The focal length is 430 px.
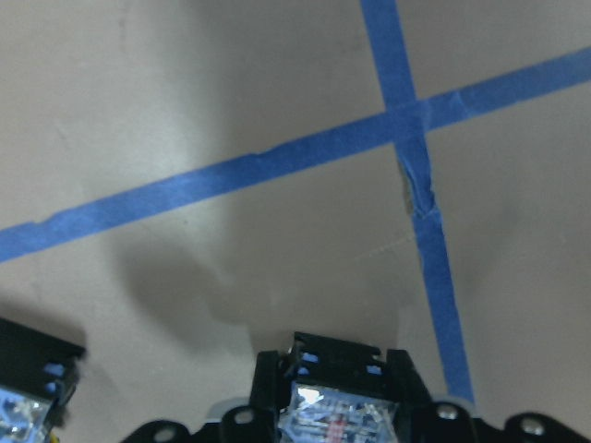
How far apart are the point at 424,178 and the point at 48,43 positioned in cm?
12.0

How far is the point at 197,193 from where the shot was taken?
0.451ft

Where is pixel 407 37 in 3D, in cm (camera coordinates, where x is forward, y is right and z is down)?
(12.7, 3.3, -5.5)

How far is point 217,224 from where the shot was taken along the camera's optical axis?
14.1cm

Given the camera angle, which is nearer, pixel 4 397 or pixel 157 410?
pixel 4 397

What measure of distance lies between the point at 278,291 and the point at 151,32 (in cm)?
9.0

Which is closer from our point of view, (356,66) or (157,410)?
(356,66)

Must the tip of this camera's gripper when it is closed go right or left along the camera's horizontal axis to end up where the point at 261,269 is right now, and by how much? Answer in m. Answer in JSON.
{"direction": "left", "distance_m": 0.025}

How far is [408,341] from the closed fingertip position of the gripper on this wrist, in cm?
3.2

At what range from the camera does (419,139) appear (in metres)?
0.14

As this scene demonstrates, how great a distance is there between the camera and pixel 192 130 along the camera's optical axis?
0.13m

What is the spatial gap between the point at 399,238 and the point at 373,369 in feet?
0.15

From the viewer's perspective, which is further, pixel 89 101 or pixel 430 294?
pixel 430 294

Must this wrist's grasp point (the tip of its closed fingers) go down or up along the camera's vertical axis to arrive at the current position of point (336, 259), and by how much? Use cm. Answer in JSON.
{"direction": "up", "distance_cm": 4.5}

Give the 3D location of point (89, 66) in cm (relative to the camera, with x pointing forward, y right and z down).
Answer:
(12.3, -6.0, -4.5)

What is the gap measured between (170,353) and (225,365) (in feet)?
0.07

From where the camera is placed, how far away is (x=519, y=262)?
15.5cm

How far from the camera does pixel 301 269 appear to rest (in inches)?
5.86

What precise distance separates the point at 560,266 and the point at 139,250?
149 millimetres

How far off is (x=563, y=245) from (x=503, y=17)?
0.268 ft

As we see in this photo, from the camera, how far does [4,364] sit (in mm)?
131

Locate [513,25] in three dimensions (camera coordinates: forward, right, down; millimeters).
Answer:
(129, 65, -60)

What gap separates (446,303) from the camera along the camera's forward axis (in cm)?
15.8

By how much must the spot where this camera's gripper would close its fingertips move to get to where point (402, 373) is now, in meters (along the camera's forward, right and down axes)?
(-0.023, 0.021, -0.009)

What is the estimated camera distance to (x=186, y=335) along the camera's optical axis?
15.4 centimetres
